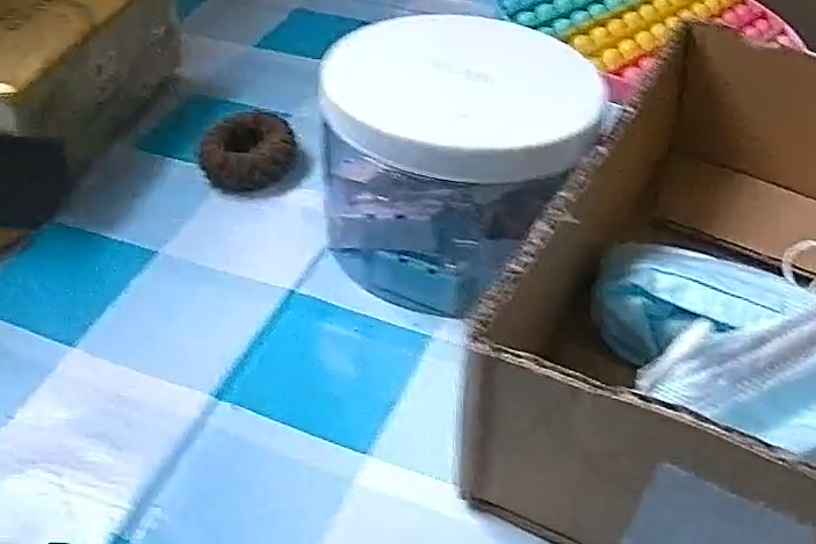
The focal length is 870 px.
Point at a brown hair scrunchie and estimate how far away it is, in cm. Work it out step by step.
Location: (246, 153)
Edge pixels: (199, 167), (295, 138)
Apparent size = √((295 − 199)² + (167 − 138)²) = 100 px
Physical size ≈ 4.2 cm
Depth = focal length × physical size / apparent size = 870 × 4.2 / 100 = 36.5 cm
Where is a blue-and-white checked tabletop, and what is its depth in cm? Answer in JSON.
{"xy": [215, 407], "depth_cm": 27.3}
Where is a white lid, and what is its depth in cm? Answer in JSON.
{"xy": [460, 153], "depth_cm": 25.8}
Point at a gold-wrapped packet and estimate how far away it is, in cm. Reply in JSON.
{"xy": [29, 50], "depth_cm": 31.9}
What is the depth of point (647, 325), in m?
0.268
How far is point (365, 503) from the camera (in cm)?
25.0
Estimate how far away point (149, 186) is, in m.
0.356
